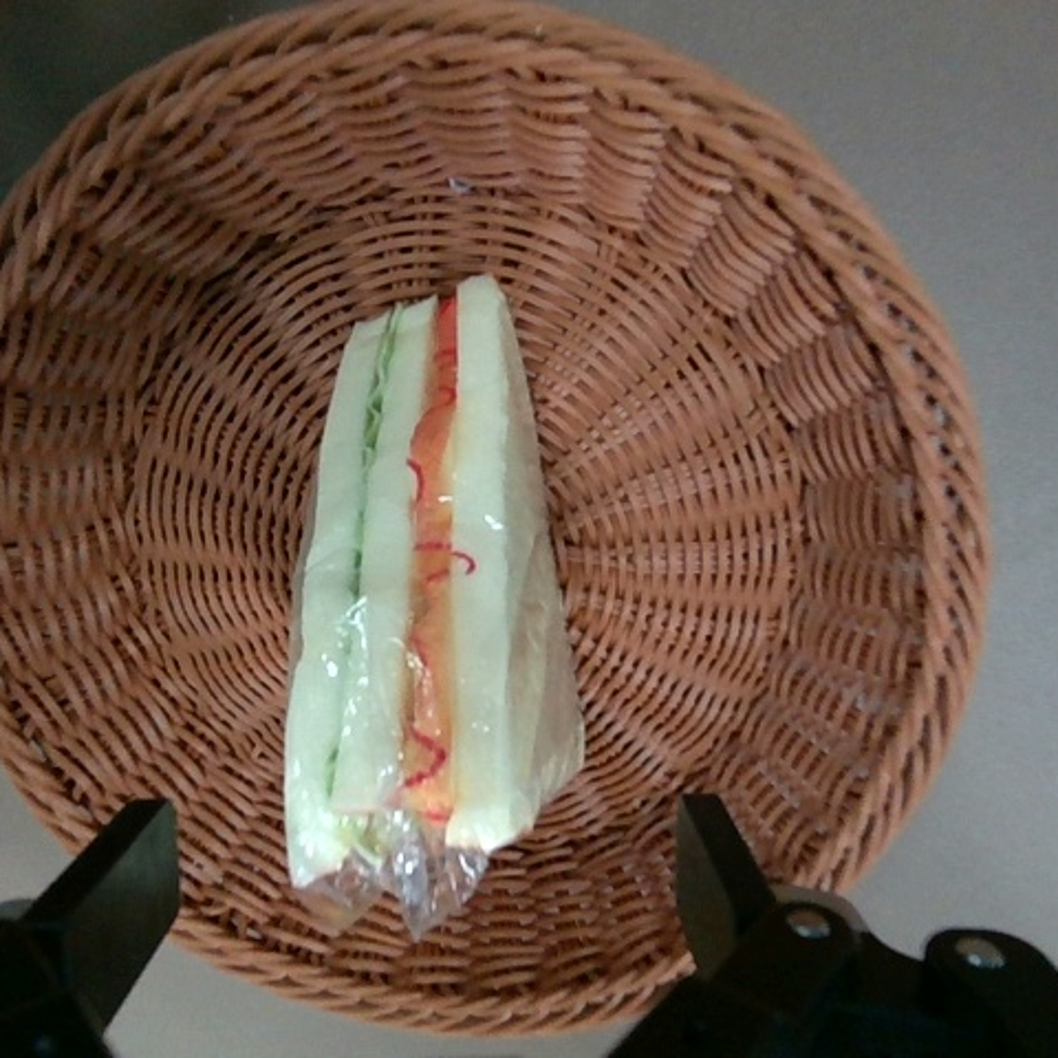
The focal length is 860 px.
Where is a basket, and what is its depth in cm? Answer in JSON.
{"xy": [781, 441], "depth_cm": 25.5}
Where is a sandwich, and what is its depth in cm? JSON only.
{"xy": [428, 618], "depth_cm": 18.3}
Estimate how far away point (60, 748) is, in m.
0.269
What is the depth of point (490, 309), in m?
0.228
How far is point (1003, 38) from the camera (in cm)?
23.6
